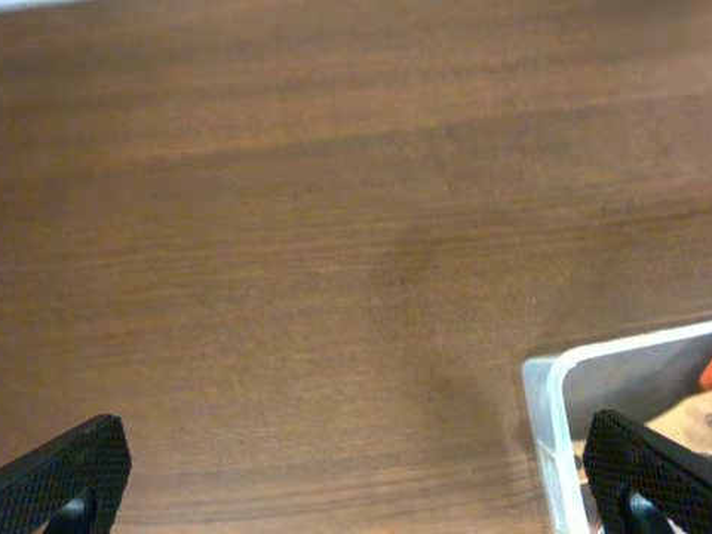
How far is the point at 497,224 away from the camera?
350 millimetres

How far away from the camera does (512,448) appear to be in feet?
1.076

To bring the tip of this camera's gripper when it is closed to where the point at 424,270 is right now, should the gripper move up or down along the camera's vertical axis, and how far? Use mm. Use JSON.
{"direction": "up", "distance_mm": 31}

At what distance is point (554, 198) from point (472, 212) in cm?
6.0

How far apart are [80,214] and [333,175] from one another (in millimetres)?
200

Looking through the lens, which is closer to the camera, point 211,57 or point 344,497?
point 344,497

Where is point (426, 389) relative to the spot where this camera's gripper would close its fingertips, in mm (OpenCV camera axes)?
(50, 52, 243)

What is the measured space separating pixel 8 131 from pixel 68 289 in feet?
0.477

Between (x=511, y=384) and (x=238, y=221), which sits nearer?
(x=511, y=384)

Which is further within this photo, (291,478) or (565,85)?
(565,85)

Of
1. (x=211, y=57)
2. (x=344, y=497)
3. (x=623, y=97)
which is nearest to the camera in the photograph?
(x=344, y=497)

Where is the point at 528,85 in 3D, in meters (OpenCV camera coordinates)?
(0.131, -0.137, 0.362)

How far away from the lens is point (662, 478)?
0.235ft

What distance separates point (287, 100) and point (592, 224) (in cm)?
24.7

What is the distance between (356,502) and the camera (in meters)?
0.331

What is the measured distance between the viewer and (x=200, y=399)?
0.349m

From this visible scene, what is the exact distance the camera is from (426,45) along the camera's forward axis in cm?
37.3

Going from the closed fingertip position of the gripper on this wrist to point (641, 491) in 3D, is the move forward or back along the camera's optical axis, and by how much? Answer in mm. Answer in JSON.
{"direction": "back", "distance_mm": 18}

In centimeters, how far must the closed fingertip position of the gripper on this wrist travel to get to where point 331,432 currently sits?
25.8

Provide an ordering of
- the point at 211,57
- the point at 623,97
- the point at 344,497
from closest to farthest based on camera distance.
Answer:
1. the point at 344,497
2. the point at 623,97
3. the point at 211,57

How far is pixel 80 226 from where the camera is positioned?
1.233 feet

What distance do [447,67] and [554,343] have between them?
0.724ft

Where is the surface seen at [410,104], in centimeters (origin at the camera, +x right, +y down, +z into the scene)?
(4.1, -12.4, 36.7)

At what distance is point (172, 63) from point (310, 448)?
31.9cm

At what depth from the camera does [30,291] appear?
37.2 cm

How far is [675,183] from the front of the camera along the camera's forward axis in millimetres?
343

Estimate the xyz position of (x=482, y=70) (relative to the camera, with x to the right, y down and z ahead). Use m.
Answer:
(0.097, -0.150, 0.366)
